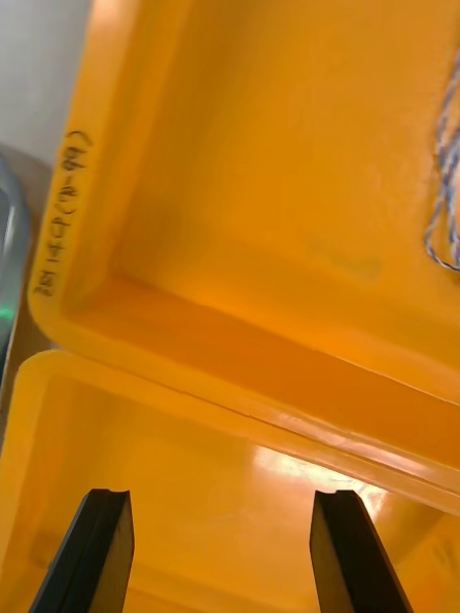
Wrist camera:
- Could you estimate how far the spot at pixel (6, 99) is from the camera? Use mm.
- 218 millimetres from the camera.
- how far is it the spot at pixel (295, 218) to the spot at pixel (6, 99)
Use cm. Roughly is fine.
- Straight line: 17 centimetres.
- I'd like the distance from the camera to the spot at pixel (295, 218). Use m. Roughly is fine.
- It's about 0.24 metres away.
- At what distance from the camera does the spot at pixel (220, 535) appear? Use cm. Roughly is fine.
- The depth is 35 centimetres.
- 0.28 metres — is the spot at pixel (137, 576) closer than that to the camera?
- no
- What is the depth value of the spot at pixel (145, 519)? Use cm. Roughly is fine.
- It's about 35 centimetres away.
